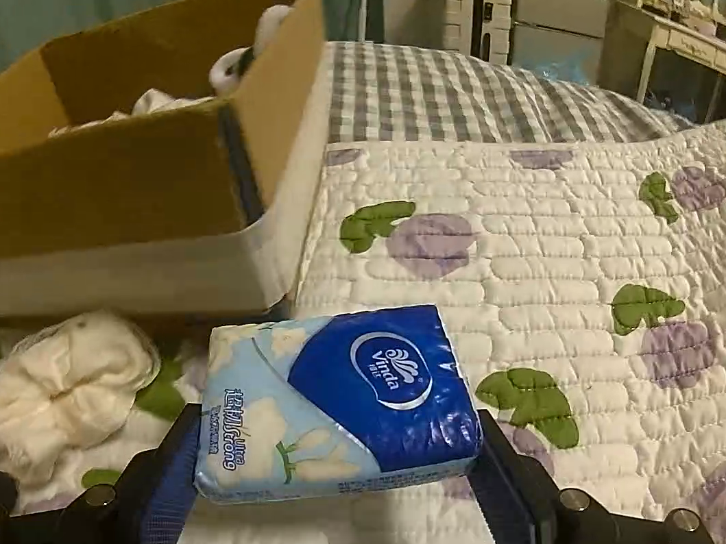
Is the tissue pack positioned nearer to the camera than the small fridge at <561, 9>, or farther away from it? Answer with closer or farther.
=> closer
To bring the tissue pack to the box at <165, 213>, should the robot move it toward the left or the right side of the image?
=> left
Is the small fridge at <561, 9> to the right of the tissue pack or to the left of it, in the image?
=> right
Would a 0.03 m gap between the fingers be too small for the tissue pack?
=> Yep
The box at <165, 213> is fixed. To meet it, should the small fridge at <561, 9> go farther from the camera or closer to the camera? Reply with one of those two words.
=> closer
